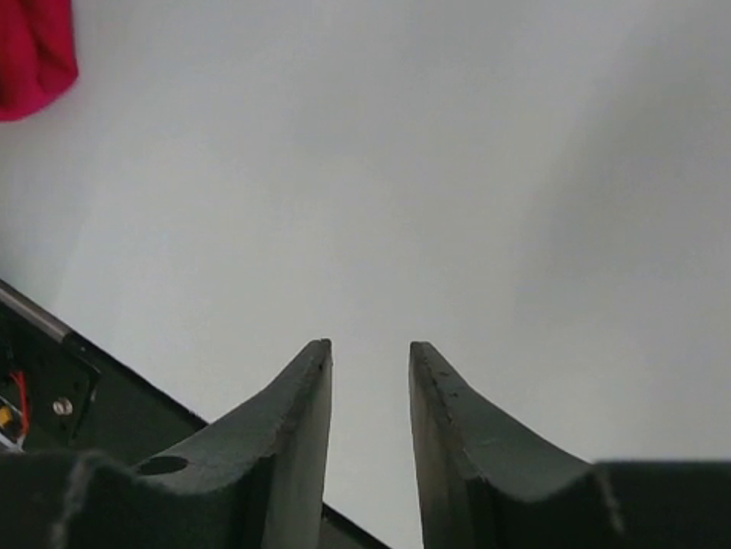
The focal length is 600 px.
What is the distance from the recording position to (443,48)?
34.2 cm

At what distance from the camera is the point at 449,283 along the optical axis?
14.10 inches

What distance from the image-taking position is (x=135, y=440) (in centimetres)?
46.3

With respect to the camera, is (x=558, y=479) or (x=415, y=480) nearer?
(x=558, y=479)

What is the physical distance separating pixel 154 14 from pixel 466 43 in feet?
0.714

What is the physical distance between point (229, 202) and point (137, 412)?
183mm

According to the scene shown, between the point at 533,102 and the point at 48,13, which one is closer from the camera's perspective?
the point at 533,102

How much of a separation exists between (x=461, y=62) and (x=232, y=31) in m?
0.153

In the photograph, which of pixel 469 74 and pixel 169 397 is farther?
pixel 169 397

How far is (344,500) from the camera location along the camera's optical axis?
405 mm

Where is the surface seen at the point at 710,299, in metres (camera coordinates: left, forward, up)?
(-0.180, 0.308, -0.013)

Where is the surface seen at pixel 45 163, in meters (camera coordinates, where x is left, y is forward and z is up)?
(0.246, 0.463, 0.085)

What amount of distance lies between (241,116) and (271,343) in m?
0.152

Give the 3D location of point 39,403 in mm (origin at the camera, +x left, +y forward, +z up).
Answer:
(267, 489, -105)

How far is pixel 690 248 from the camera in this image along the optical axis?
12.14 inches

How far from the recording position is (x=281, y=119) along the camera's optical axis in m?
0.384

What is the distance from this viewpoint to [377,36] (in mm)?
355

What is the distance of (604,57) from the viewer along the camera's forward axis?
312mm

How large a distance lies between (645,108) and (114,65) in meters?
0.349

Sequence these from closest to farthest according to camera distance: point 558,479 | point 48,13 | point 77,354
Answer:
point 558,479
point 48,13
point 77,354

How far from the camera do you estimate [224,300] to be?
1.372ft

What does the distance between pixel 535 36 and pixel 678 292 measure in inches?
6.17

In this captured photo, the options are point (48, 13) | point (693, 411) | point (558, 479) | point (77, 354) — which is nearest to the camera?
point (558, 479)
